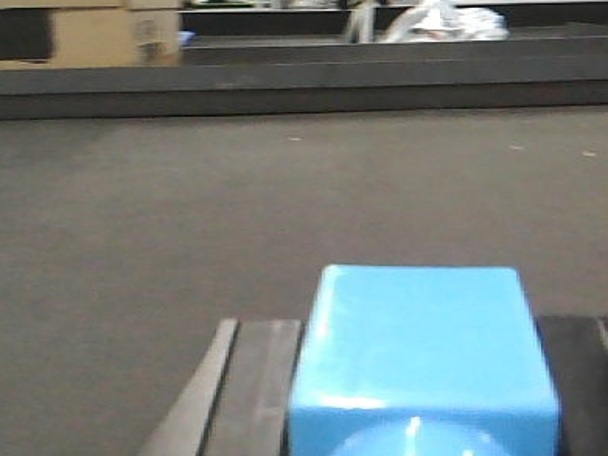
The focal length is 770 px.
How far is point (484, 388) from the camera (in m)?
0.089
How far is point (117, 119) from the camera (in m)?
1.132
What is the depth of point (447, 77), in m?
1.112
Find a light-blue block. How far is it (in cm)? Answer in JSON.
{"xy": [423, 420], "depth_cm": 8.6}
